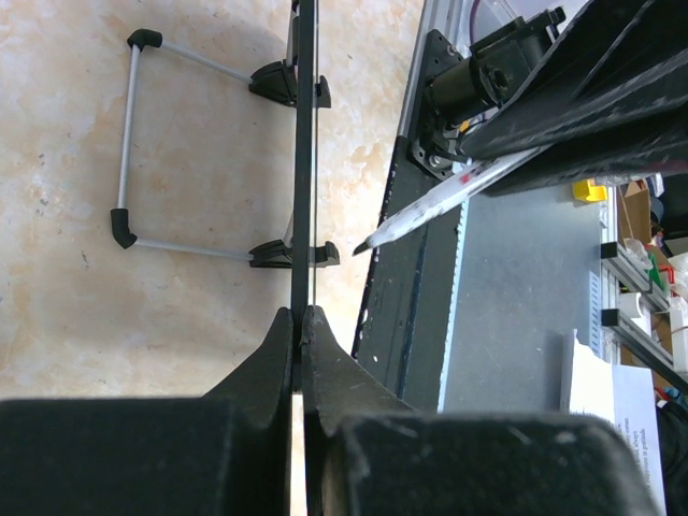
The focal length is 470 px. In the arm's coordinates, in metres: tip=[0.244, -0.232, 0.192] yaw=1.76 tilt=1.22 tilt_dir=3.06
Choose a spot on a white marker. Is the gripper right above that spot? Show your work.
White marker: pixel (462, 185)
Going straight down, the gripper lands at: (133, 348)
Gap right in the picture ≈ 0.050 m
Gap up in the picture ≈ 0.048 m
Picture right, in the arm's axes = (cos(yaw), sin(yaw)) = (cos(1.76), sin(1.76)) = (-0.188, 0.982)
Picture up, in the arm's axes = (-sin(yaw), cos(yaw)) = (-0.982, -0.188)
Move = gap right * picture right + gap up * picture up = 0.050 * (-0.188, 0.982) + 0.048 * (-0.982, -0.188) = (-0.057, 0.040) m
Target = tip + move = (0.244, -0.232) + (-0.057, 0.040) = (0.187, -0.192) m
Distance to move = sqrt((-0.057)^2 + 0.040^2) = 0.070 m
Lined up (within 0.02 m)? 0.070 >= 0.02, so no
